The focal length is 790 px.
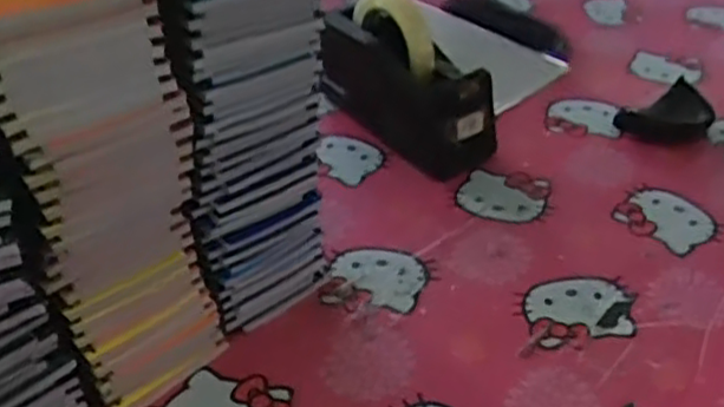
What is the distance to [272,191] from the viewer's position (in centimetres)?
55.1

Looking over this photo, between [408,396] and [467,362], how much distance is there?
0.169ft

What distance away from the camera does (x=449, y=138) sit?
72.1 cm

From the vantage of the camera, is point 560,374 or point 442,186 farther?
point 442,186

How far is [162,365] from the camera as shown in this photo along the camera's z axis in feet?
1.764

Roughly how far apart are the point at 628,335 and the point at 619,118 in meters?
0.271

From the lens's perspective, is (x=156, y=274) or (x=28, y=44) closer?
(x=28, y=44)

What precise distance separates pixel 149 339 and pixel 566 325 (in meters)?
0.300

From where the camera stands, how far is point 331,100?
0.826 m

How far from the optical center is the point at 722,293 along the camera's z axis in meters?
0.614

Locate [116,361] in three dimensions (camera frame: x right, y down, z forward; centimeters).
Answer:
(-15.6, 10.1, 51.0)

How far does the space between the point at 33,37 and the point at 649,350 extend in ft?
1.471

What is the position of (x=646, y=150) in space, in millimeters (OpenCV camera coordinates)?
(272, -51, 747)

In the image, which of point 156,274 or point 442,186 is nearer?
point 156,274

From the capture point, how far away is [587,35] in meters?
0.923

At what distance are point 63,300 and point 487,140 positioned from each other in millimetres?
406

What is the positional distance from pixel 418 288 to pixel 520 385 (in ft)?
0.383

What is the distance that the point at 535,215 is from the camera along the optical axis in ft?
2.242

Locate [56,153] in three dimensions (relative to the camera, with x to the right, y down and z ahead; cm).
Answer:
(-15.8, -2.6, 41.7)

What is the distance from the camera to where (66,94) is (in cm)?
40.5

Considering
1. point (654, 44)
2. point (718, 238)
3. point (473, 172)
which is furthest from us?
point (654, 44)

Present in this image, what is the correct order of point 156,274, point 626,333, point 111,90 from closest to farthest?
point 111,90 → point 156,274 → point 626,333

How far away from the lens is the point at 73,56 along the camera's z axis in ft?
1.300
